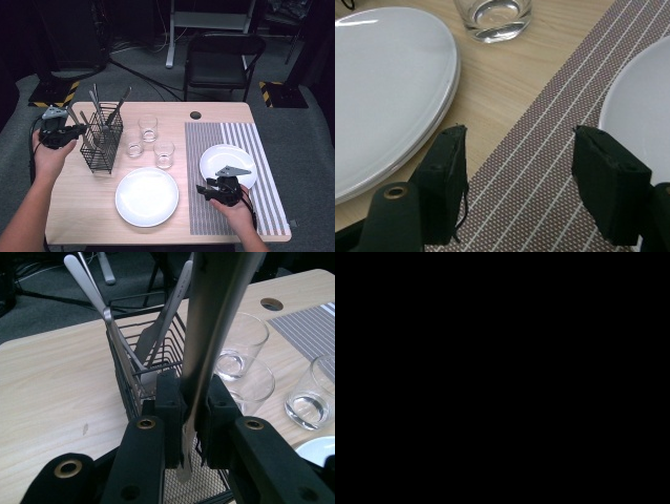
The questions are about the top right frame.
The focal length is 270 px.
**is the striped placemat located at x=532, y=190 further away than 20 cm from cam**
no

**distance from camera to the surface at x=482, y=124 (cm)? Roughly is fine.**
19 cm

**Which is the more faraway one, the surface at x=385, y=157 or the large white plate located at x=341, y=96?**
the large white plate located at x=341, y=96

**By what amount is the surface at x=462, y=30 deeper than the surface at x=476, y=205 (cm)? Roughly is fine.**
10 cm

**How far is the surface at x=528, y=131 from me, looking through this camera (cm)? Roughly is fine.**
18 cm

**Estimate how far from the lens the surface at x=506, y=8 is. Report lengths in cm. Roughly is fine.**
21 cm

